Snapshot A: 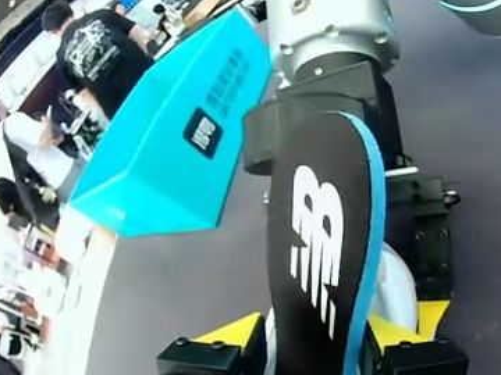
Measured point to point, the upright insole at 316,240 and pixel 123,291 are 47.7 cm apart.
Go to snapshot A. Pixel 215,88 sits 41.0 cm from the camera.
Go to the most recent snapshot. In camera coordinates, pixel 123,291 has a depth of 46.9 cm.
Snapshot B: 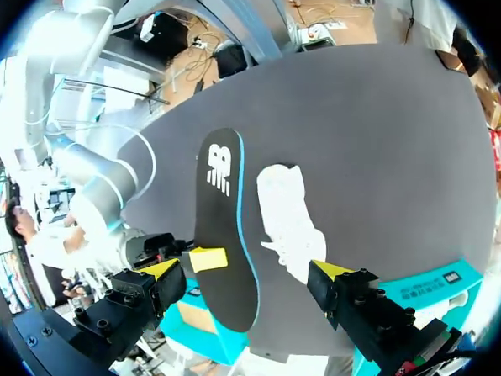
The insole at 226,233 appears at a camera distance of 18.2 cm.
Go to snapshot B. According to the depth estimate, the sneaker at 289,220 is 32.7 cm from the camera.
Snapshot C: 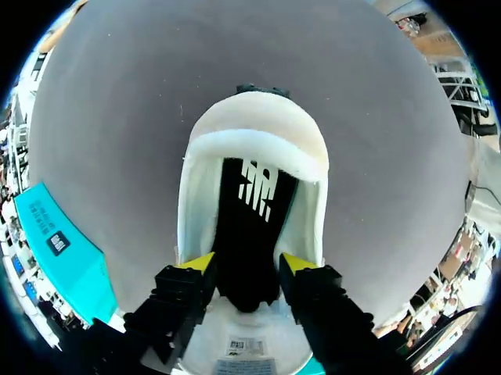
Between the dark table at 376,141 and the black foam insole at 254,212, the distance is 16.6 cm.
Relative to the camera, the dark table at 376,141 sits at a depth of 14.7 cm.
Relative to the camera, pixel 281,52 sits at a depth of 12.2 cm.
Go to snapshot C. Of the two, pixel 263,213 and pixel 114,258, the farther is pixel 114,258.
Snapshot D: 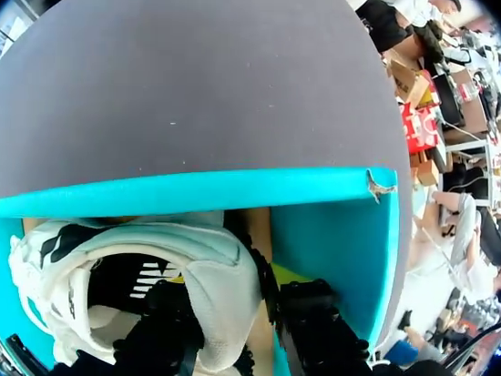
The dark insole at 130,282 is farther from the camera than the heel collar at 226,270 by 3.5 cm.
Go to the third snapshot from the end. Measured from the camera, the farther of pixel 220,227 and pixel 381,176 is pixel 381,176.
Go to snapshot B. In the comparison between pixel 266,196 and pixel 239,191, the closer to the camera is pixel 239,191.
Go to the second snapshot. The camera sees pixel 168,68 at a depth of 163.0 cm.
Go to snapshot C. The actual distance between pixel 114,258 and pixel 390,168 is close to 48.1 cm.
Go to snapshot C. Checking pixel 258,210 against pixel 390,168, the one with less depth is pixel 258,210.
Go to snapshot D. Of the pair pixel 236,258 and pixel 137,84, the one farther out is pixel 137,84.
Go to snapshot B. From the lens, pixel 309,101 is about 38.5 cm away.
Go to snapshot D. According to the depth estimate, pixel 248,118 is 18.3 cm from the camera.
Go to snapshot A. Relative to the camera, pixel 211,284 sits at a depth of 33.4 cm.
